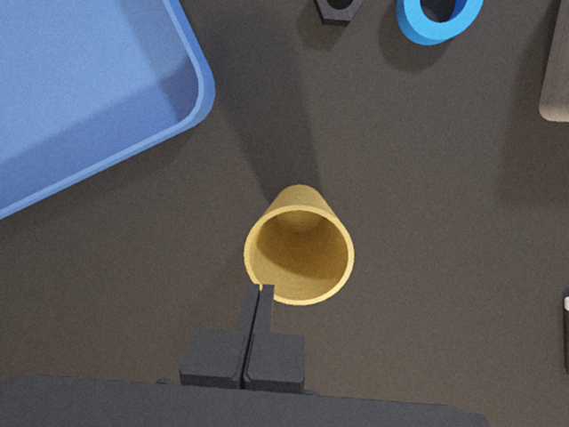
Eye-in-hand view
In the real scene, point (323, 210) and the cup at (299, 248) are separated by 3.3 inches, point to point.
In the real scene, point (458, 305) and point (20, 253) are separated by 16.9 inches, point to point.
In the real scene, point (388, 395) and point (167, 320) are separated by 9.8 inches, point to point.
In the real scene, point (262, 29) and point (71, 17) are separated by 5.8 inches, point to point.
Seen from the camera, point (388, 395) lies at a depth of 13.5 inches.
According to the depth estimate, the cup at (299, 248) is 10.2 inches from the camera.
